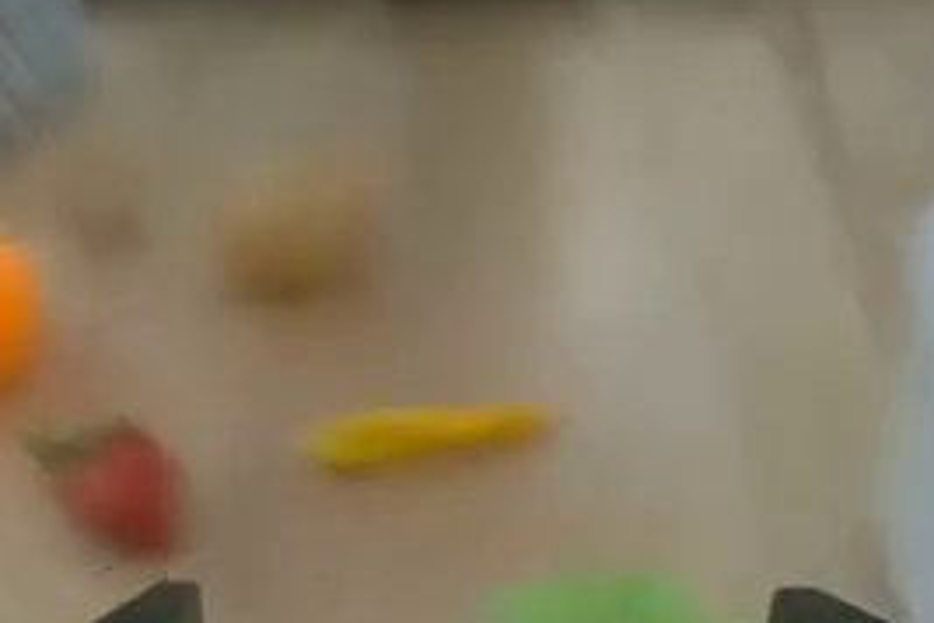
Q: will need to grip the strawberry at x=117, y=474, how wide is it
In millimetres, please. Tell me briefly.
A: The strawberry at x=117, y=474 is approximately 31 mm in width.
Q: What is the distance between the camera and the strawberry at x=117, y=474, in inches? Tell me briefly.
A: From where the picture was taken, the strawberry at x=117, y=474 is about 11.6 in away.
